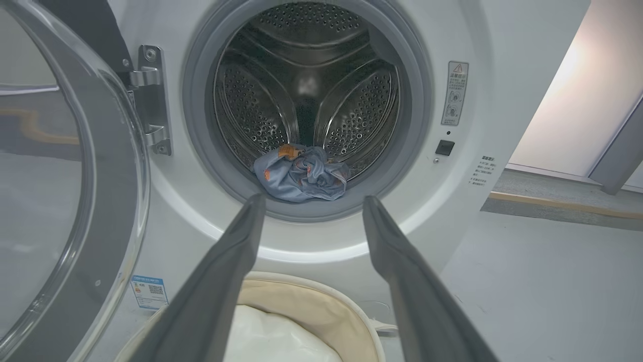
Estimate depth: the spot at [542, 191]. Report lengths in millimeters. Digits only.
1113
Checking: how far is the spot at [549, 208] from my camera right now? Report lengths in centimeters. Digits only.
106
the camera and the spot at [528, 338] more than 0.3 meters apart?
yep
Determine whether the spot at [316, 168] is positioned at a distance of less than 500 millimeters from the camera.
yep
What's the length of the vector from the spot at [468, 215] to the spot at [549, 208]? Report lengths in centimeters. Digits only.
105
